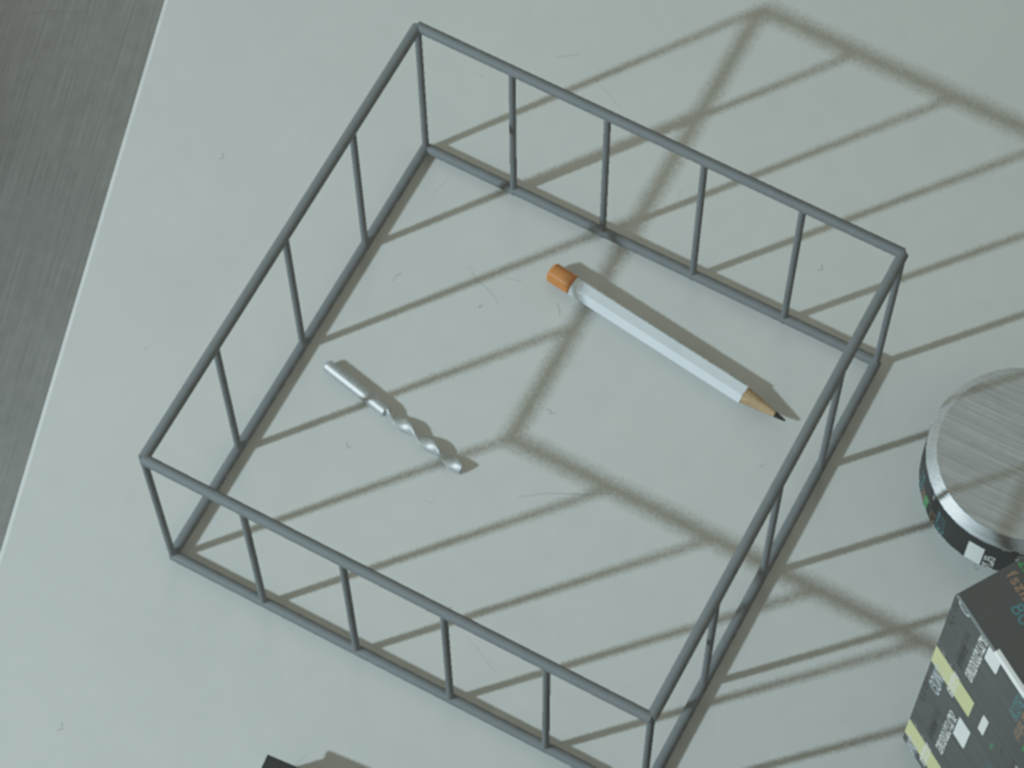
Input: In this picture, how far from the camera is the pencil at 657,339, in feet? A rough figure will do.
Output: The depth is 4 feet.
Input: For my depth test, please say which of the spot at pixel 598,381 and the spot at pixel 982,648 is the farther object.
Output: Looks like the spot at pixel 598,381.
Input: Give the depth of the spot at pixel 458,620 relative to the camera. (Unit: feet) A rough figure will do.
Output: Roughly 4 feet.
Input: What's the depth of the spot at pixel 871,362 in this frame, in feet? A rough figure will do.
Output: Estimated at 4 feet.
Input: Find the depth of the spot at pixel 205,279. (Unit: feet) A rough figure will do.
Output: Roughly 5 feet.
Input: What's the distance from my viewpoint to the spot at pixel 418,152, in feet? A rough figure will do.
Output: It's roughly 5 feet from the lens.
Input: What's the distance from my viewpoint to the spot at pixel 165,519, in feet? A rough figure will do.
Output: About 4 feet from the camera.
